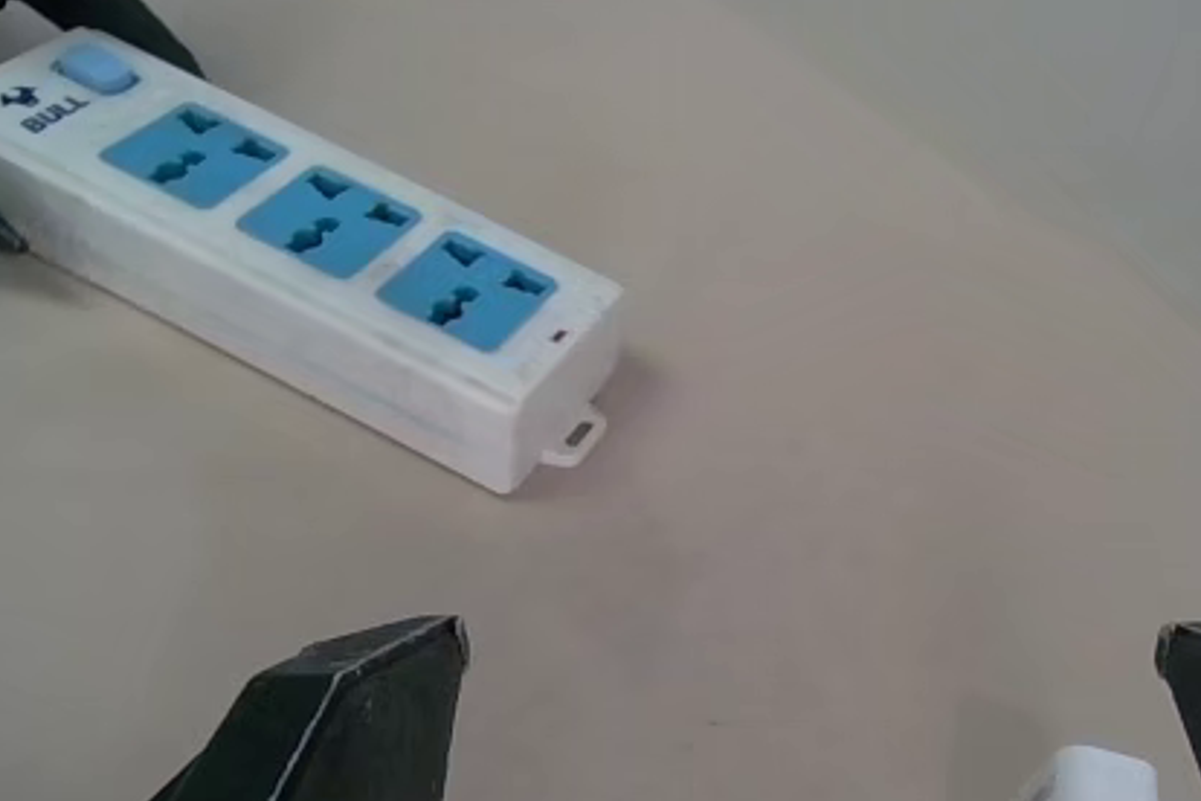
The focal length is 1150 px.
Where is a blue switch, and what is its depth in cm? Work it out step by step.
Pixel: (91, 65)
Opposite edges: (64, 52), (132, 85)
Size in the image = sqrt((132 - 64)**2 + (85 - 52)**2) = 76 px
Actual size ~ 2.0 cm
Distance = focal length * actual size / size in the image = 1150 * 2.0 / 76 = 30.3 cm
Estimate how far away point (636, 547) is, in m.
0.290
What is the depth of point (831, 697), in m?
0.277
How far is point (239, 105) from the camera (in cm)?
29.9
